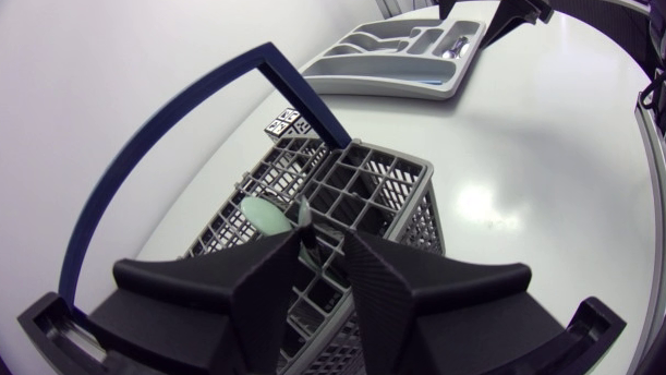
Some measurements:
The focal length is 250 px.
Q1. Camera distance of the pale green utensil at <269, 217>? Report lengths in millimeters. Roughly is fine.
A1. 123 mm.

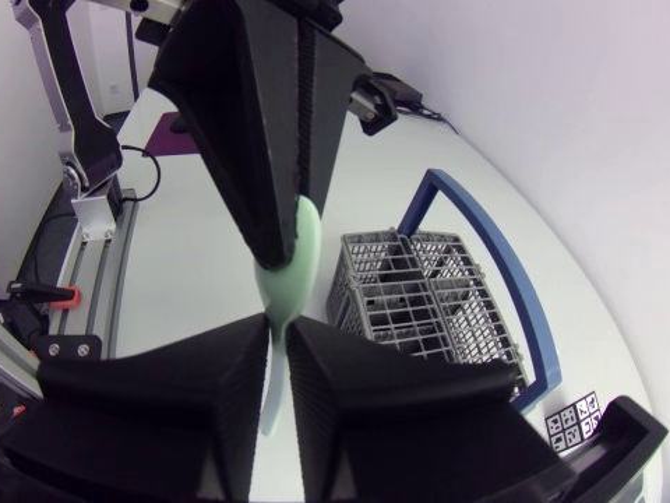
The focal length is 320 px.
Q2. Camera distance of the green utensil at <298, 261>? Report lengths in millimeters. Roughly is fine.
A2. 91 mm.

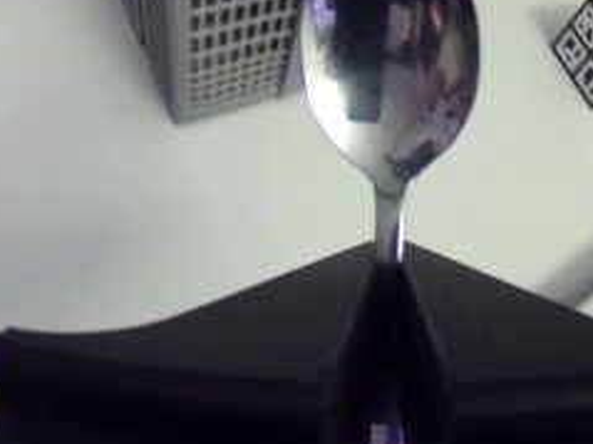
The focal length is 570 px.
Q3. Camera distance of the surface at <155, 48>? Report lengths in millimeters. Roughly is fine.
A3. 282 mm.

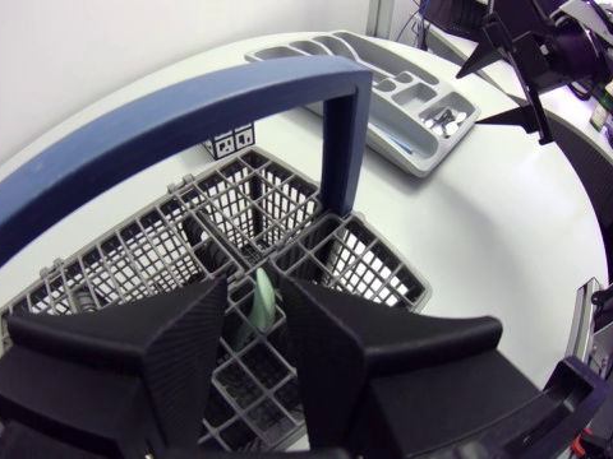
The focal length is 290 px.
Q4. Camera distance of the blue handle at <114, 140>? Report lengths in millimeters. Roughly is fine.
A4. 43 mm.

